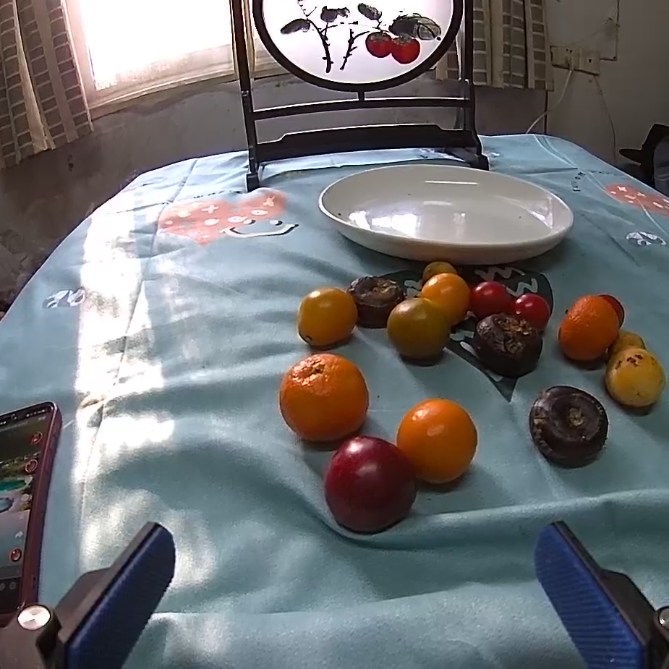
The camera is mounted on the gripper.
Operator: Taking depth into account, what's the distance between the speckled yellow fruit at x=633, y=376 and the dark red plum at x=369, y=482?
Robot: about 17 cm
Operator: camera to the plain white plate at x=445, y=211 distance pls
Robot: about 45 cm
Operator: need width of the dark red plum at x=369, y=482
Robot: about 4 cm
